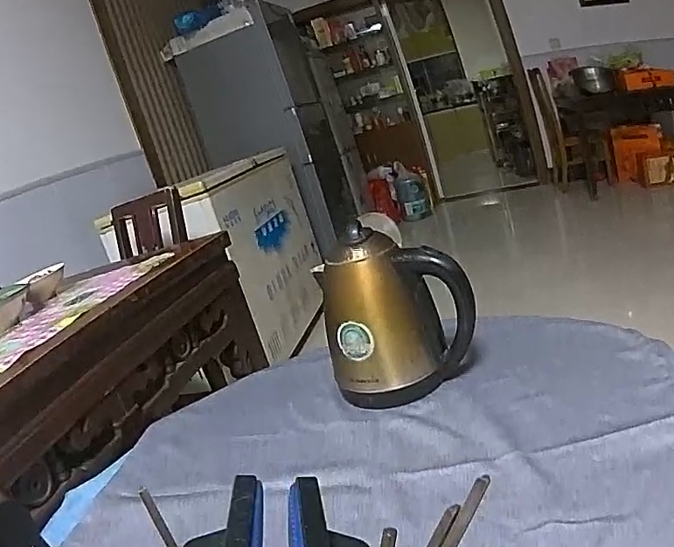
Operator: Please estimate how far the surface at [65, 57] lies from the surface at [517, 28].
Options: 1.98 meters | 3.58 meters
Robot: 3.58 meters
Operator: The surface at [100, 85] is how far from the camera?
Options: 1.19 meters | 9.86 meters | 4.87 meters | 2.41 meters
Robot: 2.41 meters
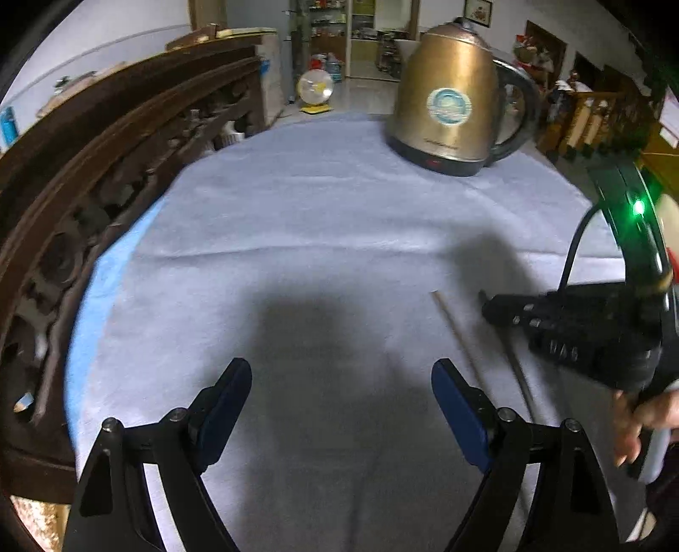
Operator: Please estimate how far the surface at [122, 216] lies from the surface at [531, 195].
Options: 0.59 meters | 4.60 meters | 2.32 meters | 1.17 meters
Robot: 0.59 meters
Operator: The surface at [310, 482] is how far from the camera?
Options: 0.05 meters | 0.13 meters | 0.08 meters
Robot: 0.13 meters
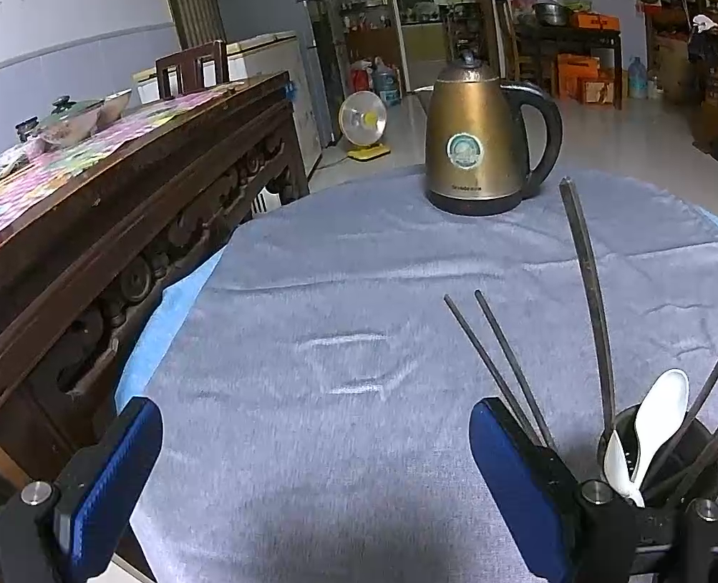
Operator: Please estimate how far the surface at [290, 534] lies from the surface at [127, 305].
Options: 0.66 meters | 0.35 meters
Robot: 0.35 meters
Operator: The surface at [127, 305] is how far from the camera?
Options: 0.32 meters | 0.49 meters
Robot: 0.49 meters
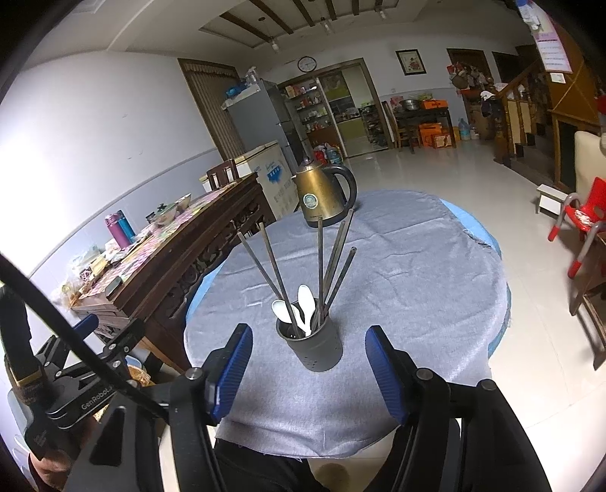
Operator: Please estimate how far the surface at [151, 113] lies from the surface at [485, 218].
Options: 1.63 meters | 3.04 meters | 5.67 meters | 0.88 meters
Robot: 3.04 meters
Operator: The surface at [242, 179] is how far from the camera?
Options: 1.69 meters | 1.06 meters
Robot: 1.06 meters
